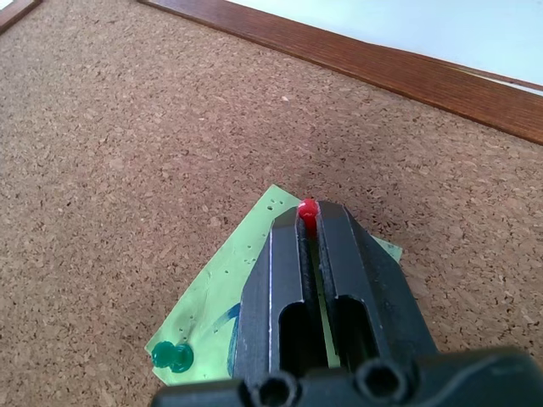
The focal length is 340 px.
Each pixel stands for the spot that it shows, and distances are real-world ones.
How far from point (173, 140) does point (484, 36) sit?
14.5 centimetres

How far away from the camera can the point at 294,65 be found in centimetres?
14.7

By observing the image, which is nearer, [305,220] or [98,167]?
[305,220]

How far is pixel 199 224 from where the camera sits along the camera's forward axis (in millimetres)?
119

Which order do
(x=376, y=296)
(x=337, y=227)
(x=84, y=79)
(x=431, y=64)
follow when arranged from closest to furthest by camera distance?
(x=376, y=296) → (x=337, y=227) → (x=431, y=64) → (x=84, y=79)

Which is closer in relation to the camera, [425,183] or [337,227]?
[337,227]

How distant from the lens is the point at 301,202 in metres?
0.12

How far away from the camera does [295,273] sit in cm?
7.1

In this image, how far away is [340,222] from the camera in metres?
0.09

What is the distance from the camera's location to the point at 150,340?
0.340 ft

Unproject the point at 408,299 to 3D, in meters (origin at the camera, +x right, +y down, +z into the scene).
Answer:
(0.027, 0.018, 0.063)

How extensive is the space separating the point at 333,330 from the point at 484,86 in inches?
4.53

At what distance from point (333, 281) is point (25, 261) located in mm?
120

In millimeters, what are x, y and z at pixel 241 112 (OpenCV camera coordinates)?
(-11, -38, 140)

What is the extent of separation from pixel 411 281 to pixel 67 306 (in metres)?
0.11

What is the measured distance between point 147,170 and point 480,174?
122mm

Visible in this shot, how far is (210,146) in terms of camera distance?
0.440 ft

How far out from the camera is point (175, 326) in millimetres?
104

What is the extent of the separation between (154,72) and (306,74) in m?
0.07

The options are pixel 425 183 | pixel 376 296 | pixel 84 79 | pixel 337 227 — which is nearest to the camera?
pixel 376 296

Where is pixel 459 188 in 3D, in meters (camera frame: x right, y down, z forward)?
(0.063, -0.005, 0.110)

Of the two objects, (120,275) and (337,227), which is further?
(120,275)

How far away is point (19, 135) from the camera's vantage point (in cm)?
15.6
